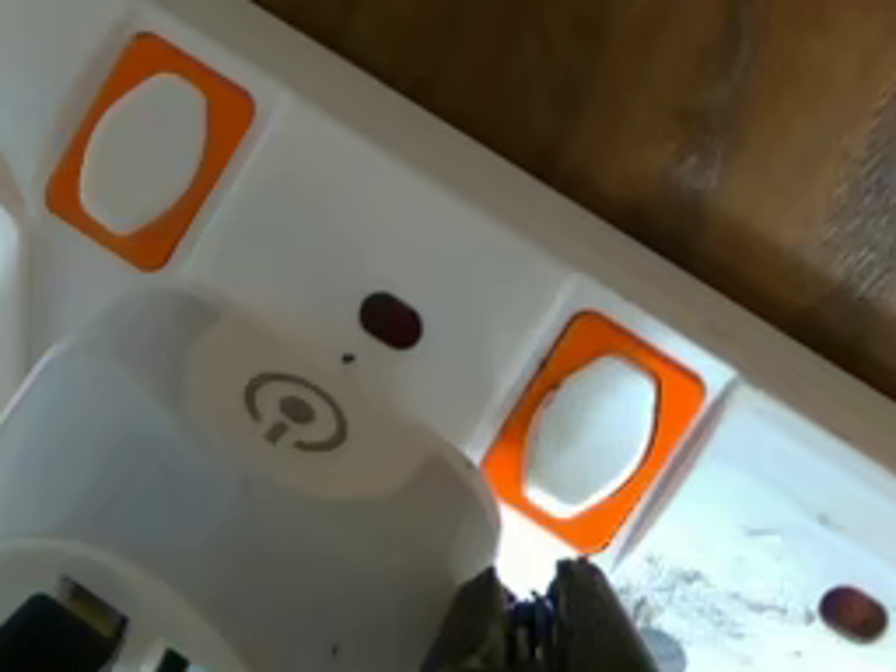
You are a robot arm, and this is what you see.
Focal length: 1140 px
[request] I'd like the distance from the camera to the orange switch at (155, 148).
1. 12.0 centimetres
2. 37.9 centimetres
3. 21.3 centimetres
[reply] 1.
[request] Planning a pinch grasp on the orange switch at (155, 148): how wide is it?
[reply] 1.6 centimetres
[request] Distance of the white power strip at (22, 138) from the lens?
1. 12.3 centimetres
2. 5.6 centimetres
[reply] 1.
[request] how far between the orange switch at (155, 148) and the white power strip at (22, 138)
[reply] 1.5 centimetres
